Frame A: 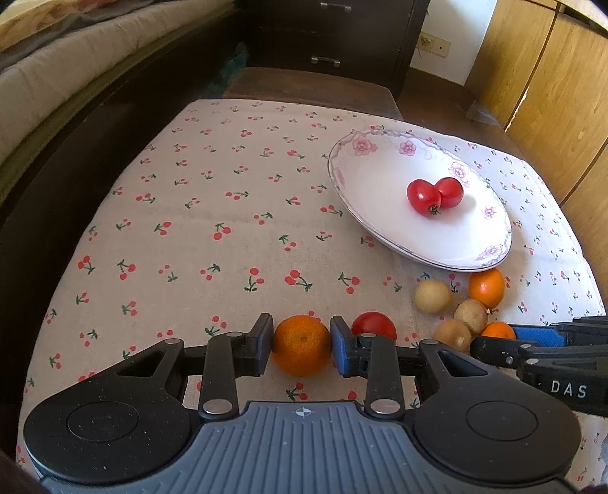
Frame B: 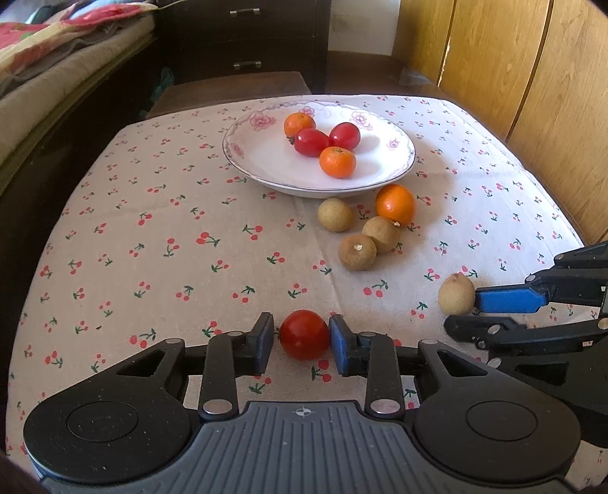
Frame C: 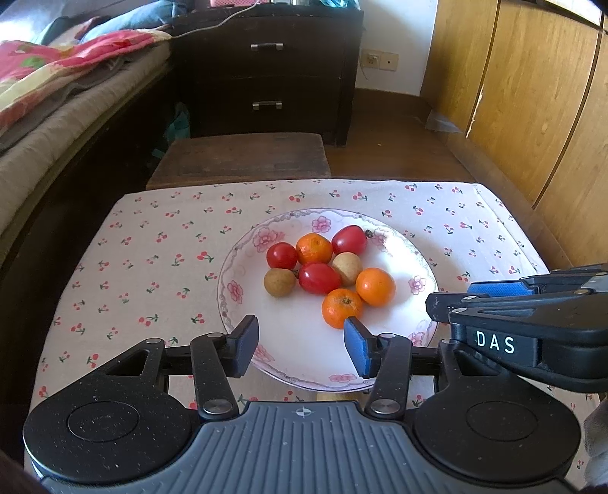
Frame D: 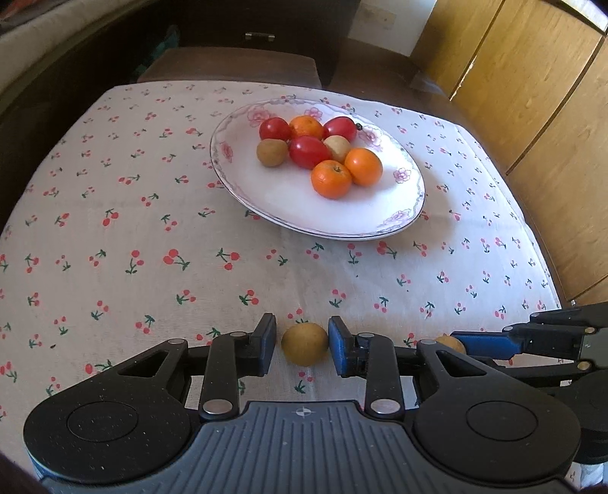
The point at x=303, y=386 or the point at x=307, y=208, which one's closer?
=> the point at x=303, y=386
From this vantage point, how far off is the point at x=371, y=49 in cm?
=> roughly 103.6 cm
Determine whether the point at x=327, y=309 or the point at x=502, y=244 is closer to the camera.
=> the point at x=327, y=309
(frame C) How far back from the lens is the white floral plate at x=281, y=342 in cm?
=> roughly 21.6 cm
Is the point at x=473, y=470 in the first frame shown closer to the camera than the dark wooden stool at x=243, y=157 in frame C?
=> yes
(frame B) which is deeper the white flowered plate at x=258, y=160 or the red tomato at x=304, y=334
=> the white flowered plate
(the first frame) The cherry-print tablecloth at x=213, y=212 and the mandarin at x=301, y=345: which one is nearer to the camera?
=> the mandarin
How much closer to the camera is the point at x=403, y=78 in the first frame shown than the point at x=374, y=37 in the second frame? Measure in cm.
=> 27.7 cm
